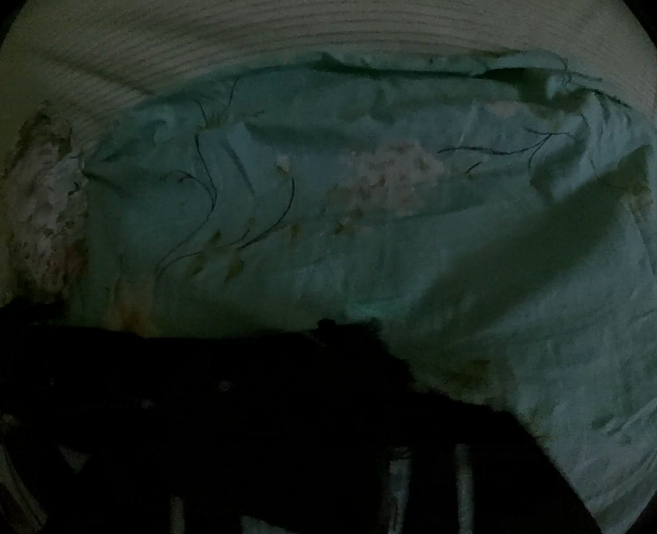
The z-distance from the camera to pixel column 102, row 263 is 21 centimetres.
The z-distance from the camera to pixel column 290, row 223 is 17 centimetres.
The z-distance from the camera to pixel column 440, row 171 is 16 centimetres.
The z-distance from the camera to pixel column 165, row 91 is 19 centimetres.
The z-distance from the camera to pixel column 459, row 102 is 15 centimetres.
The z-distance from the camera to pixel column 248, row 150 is 18 centimetres.
